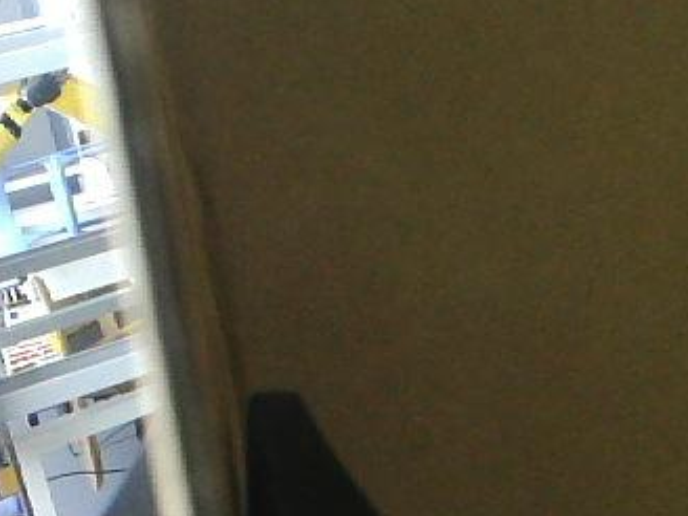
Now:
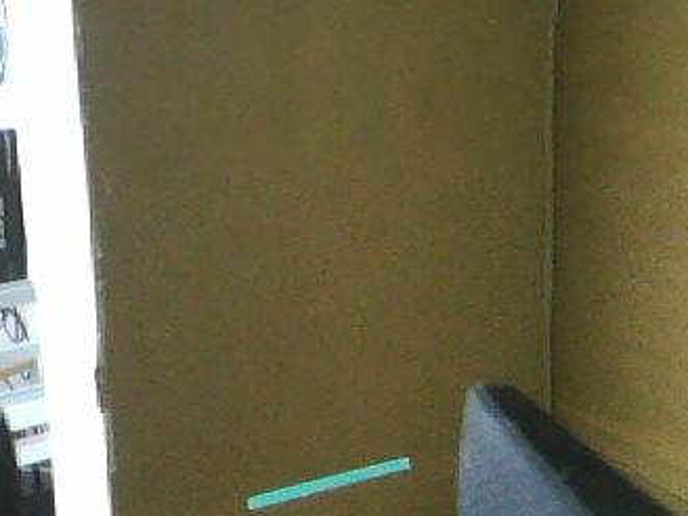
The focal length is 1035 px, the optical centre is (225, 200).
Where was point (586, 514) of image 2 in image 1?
on the gripper
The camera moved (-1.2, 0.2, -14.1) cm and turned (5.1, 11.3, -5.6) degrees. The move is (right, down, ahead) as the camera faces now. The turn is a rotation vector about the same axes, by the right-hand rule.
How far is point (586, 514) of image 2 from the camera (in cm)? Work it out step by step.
Match in image 1: it moves with the camera, so can't triangulate
Depth ≈ 8.8 cm
